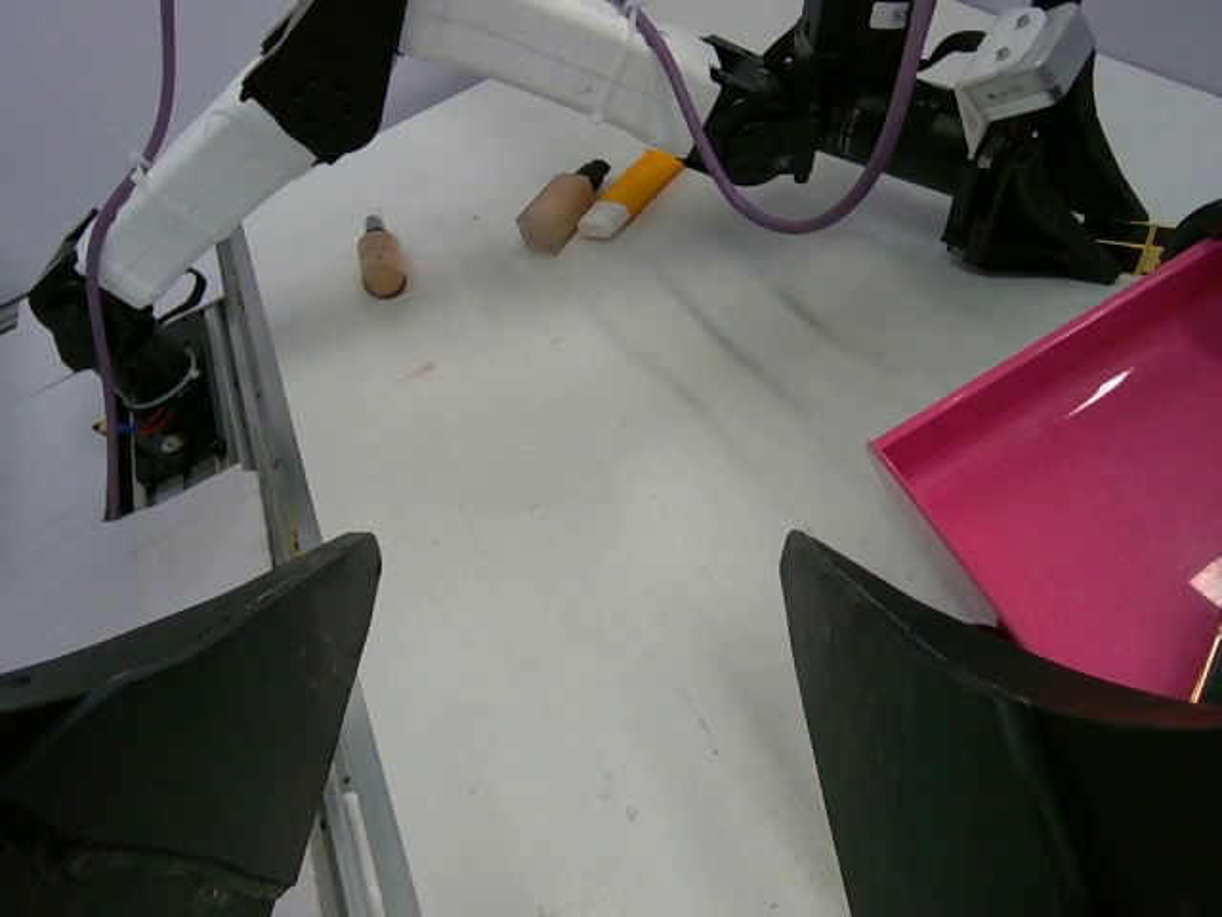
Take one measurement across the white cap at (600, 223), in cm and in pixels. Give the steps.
Physical size ≈ 3.8 cm
Edges: (586, 238), (619, 205)
Apparent size = √((619 − 586)² + (238 − 205)²) = 47 px
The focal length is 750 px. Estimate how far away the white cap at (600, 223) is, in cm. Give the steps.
Depth = focal length × physical size ÷ apparent size = 750 × 3.8 ÷ 47 = 60.6 cm
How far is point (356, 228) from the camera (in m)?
0.720
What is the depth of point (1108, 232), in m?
0.449
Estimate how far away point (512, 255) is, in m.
0.629
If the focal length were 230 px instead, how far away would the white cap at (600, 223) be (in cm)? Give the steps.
Depth = focal length × physical size ÷ apparent size = 230 × 3.8 ÷ 47 = 18.6 cm
